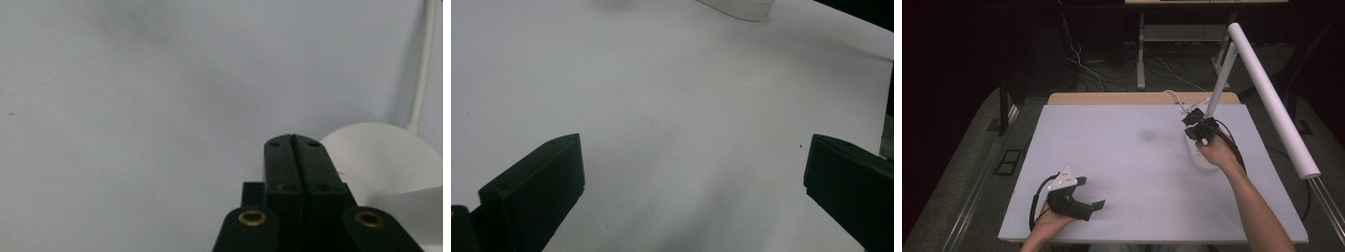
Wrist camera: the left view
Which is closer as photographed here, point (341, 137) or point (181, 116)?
point (341, 137)

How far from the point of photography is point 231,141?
19.0cm

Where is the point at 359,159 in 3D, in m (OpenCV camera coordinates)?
(0.070, 0.017, 0.166)

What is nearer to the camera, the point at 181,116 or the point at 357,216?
the point at 357,216

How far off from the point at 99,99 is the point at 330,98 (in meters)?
0.13

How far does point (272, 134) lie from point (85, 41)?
0.12 metres

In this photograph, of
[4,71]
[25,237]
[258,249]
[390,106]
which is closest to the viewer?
[258,249]

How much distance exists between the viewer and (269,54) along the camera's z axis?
0.687 feet

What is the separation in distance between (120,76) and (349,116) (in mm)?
135

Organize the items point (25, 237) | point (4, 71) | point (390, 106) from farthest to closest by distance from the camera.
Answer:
point (390, 106) > point (4, 71) > point (25, 237)

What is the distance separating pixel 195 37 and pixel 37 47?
0.09 metres

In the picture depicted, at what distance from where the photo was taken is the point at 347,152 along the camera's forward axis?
0.17m

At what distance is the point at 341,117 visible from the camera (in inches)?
7.97

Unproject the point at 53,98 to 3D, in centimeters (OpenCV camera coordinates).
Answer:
(-8.6, -1.4, 18.7)

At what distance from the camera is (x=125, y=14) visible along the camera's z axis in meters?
0.21

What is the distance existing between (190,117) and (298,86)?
0.07 m

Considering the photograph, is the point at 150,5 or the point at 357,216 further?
the point at 150,5

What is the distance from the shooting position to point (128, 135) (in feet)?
0.61

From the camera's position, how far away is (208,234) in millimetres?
174

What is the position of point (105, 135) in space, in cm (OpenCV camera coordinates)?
(-5.9, 0.5, 18.4)

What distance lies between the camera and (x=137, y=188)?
177 millimetres

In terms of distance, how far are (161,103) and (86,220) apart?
7.0 cm

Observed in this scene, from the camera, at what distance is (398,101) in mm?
210
